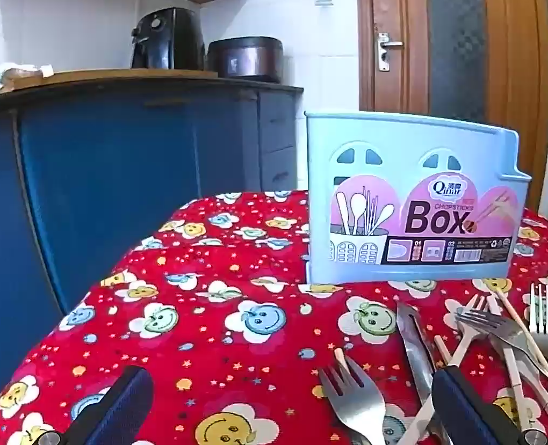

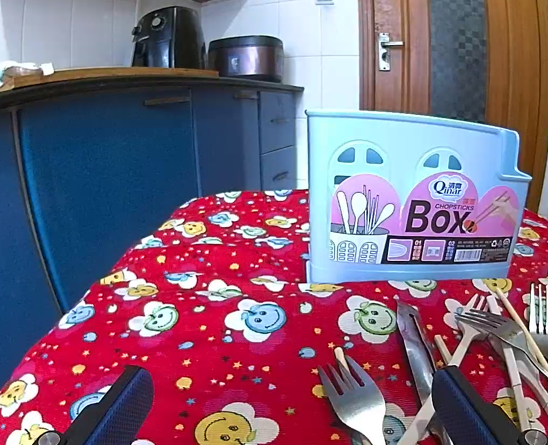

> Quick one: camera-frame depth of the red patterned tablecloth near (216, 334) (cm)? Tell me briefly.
Roughly 19.8 cm from the viewpoint.
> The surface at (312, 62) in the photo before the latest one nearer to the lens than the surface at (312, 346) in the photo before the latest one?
No.
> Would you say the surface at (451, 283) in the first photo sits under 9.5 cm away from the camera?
No.
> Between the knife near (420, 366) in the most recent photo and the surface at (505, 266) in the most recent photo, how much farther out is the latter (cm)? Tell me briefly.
by 9.0 cm
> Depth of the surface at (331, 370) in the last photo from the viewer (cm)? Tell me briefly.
Estimated at 16.4 cm.
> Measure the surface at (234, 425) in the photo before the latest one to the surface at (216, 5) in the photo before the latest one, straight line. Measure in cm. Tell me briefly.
roughly 179.6 cm
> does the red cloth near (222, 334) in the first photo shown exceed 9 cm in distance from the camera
Yes.
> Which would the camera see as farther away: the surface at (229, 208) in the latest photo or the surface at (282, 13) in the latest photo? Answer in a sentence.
The farther one is the surface at (282, 13) in the latest photo.
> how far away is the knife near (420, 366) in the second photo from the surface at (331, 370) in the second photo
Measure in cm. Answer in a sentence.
The distance is about 4.9 cm.
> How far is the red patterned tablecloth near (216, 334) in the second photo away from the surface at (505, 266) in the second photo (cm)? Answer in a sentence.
It comes to 25.0 cm.
